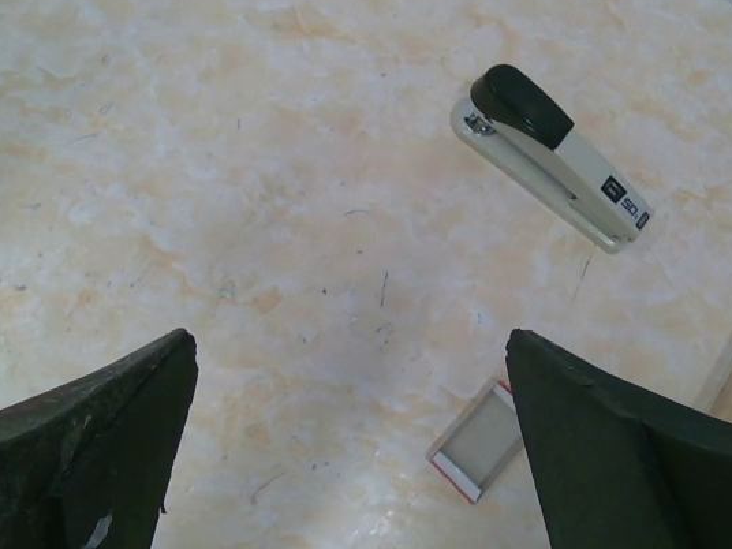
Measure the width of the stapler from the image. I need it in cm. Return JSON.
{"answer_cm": 5.1}

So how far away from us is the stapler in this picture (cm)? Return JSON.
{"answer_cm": 33.5}

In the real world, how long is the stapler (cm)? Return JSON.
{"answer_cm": 14.2}

